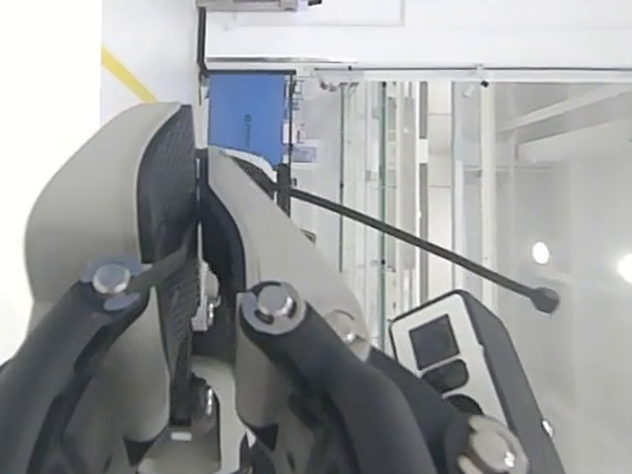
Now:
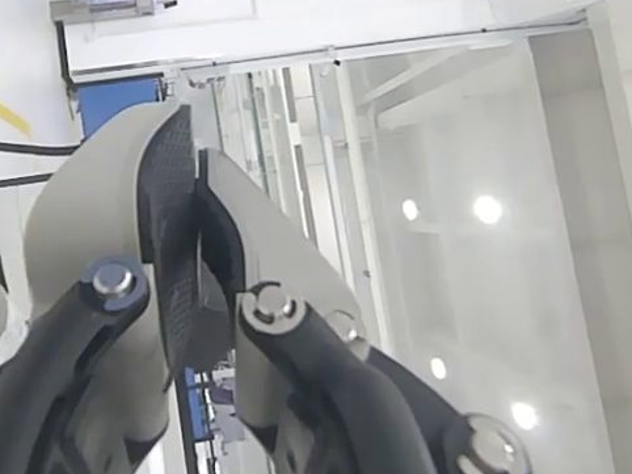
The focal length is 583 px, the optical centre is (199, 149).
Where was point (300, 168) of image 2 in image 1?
[423, 188]
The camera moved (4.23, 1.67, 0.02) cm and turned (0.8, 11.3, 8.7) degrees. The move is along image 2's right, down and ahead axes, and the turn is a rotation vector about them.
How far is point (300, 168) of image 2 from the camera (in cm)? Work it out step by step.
Same point in image 1: (423, 188)
Lens distortion: small
With the camera's turn undone = (423, 188) rotated by (-0.8, -11.3, -8.7) degrees = (303, 170)
Shift in x = 303 - 300 = 3 px, too small to triangulate
Estimated depth ≈ 560.8 cm
